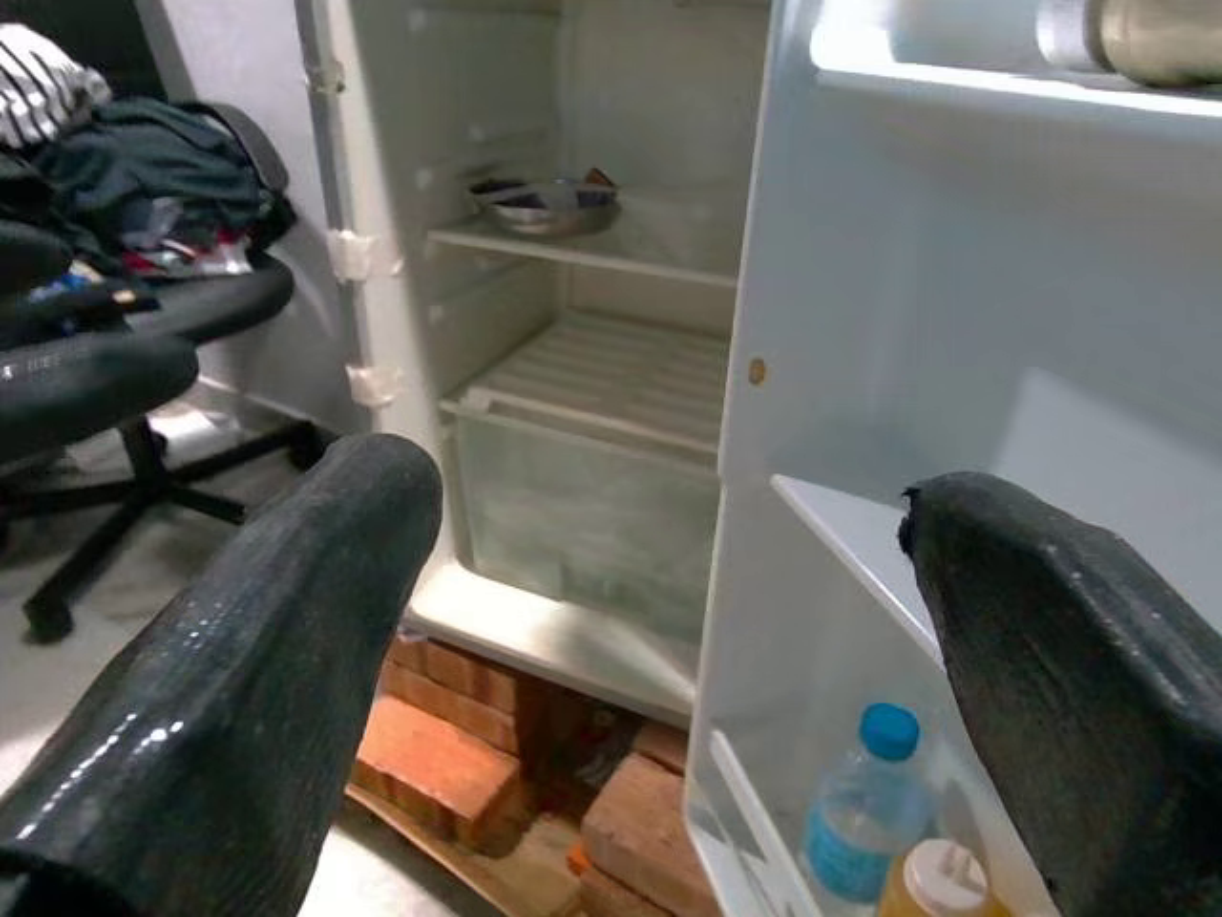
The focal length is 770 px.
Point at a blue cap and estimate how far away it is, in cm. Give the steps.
Position in the image: (888, 730)
Endpoints: (880, 757), (897, 707)
Size in pixels = √((897 − 880)² + (757 − 707)²) = 53 px
Real size ≈ 3.0 cm
Distance = focal length × real size ÷ size in pixels = 770 × 3.0 ÷ 53 = 43.6 cm
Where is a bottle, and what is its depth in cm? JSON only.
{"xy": [871, 810], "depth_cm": 46.3}
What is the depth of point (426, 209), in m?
0.73
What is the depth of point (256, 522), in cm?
7.3
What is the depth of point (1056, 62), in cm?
27.5
